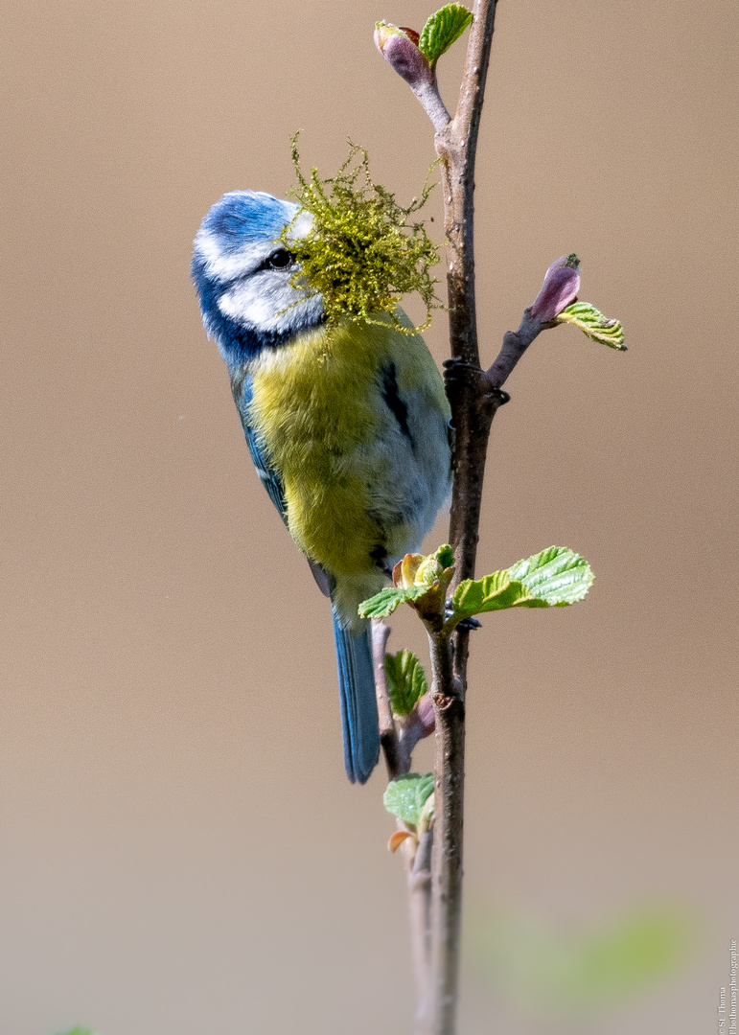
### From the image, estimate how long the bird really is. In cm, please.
11.3 centimeters

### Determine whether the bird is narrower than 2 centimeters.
no

